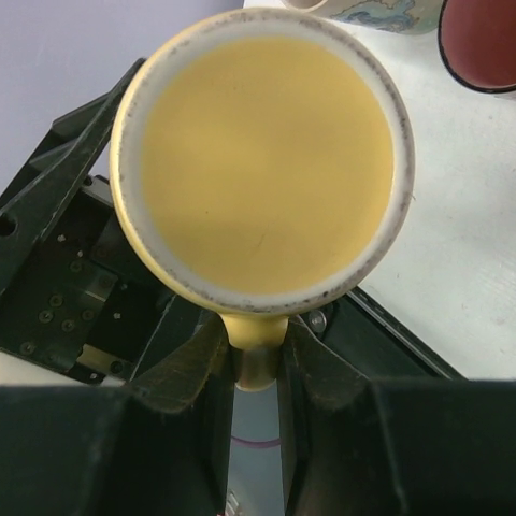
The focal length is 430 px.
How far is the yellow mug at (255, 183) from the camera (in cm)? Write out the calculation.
Actual size ~ 6.1 cm
Endpoints: (148, 267), (390, 79)
Apparent size = sqrt((390 - 148)**2 + (267 - 79)**2) = 306 px
Distance from the camera = focal length * actual size / apparent size = 430 * 6.1 / 306 = 8.6 cm
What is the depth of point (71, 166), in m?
0.16
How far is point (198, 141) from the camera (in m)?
0.08
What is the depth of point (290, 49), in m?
0.08
